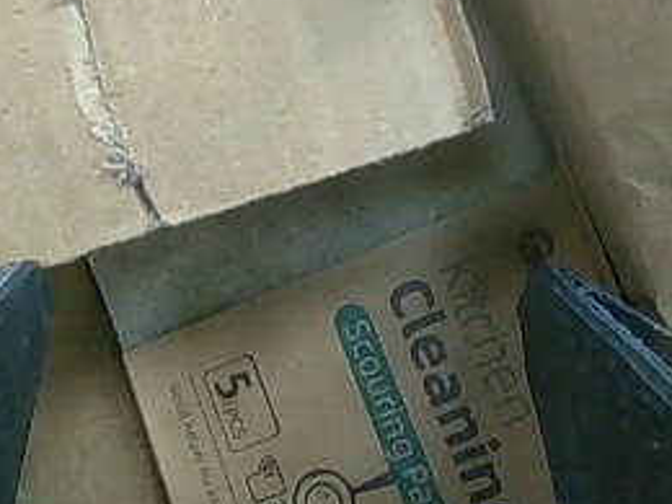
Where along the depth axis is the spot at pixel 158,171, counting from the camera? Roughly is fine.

Estimated at 14 centimetres.

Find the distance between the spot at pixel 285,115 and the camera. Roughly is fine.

Roughly 14 centimetres.

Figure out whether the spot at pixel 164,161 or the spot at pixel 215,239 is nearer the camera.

The spot at pixel 164,161 is nearer.

